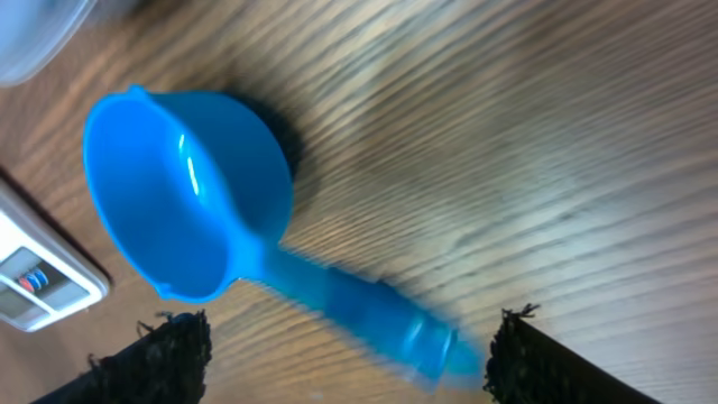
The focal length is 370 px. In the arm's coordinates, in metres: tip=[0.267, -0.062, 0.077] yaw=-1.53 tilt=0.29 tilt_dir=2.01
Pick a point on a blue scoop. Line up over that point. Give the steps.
Blue scoop: pixel (187, 170)
Spot straight below the gripper: (406, 183)
Error right in the image ≈ -0.103 m
Error up in the image ≈ 0.001 m
Image right, in the arm's axes = (cos(yaw), sin(yaw)) = (cos(-1.53), sin(-1.53)) = (0.041, -0.999)
Image up, in the arm's axes = (-sin(yaw), cos(yaw)) = (0.999, 0.041)
Move = error right × image right + error up × image up = -0.103 × (0.041, -0.999) + 0.001 × (0.999, 0.041) = (-0.003, 0.103) m
Goal = tip + move = (0.267, -0.062) + (-0.003, 0.103) = (0.264, 0.041) m
Length of the move = √((-0.003)² + 0.103²) = 0.103 m
Lined up already (within 0.02 m)? 0.103 ≥ 0.02, so no
